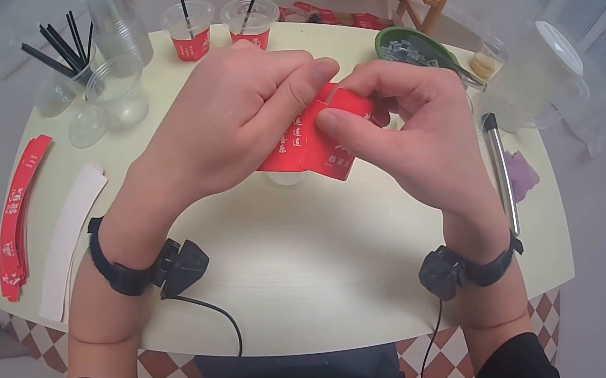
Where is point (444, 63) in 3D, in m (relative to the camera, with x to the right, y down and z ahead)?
(0.279, -0.249, 0.467)

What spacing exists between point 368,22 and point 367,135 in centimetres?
108.2

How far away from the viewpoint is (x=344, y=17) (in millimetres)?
996

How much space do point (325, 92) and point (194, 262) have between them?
173 millimetres

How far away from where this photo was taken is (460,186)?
6.26 inches

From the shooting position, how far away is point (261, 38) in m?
0.431

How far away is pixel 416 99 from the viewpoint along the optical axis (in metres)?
0.158

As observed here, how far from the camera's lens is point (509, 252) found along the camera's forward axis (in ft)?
0.672

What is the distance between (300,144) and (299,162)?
0.013 metres

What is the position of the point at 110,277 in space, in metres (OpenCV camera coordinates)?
(-0.164, 0.075, 0.191)

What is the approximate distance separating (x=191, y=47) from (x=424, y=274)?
48.1cm

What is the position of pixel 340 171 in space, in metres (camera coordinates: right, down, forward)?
(0.026, -0.013, 0.200)

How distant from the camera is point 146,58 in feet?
1.474

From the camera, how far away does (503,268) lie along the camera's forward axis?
0.207 meters

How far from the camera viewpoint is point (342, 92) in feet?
0.543

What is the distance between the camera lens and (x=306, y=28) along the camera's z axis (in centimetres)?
51.1

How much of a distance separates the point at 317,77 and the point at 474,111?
46.1cm
